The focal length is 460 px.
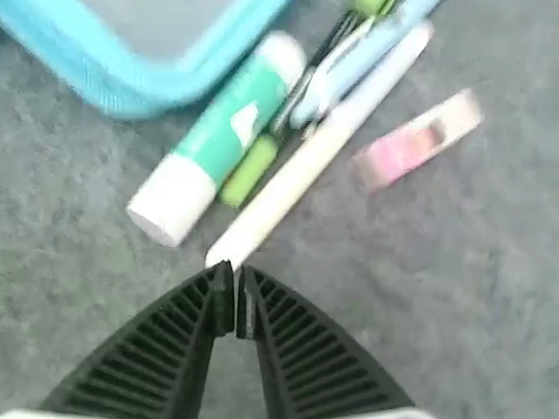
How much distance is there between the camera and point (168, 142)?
0.165 meters

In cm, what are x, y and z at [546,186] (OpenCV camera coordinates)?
(13.4, -1.1, 23.5)

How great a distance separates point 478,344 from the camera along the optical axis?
7.80 inches

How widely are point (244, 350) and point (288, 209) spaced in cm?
5.2

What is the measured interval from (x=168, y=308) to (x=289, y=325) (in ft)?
0.094

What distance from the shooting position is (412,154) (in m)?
0.186

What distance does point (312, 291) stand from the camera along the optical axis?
0.174 meters

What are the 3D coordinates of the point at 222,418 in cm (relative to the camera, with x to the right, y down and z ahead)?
(-1.9, 6.8, 15.2)

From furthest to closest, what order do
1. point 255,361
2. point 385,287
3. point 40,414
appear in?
1. point 385,287
2. point 255,361
3. point 40,414

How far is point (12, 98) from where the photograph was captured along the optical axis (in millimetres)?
148

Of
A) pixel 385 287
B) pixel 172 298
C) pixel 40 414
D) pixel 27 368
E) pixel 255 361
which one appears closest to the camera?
pixel 40 414

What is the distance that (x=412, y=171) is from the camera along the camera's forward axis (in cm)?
20.5

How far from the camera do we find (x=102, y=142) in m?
0.155

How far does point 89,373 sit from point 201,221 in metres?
0.082

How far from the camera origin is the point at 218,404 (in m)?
0.153

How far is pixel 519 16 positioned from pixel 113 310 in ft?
0.836

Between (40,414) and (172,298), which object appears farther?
(172,298)

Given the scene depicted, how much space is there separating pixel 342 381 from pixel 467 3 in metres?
0.224

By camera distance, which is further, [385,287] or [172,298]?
[385,287]

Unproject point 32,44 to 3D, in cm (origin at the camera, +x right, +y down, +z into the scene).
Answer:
(-7.4, -5.0, 13.8)

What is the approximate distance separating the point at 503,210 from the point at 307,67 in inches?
4.50

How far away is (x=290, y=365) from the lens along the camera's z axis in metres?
0.094

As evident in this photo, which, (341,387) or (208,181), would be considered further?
(208,181)
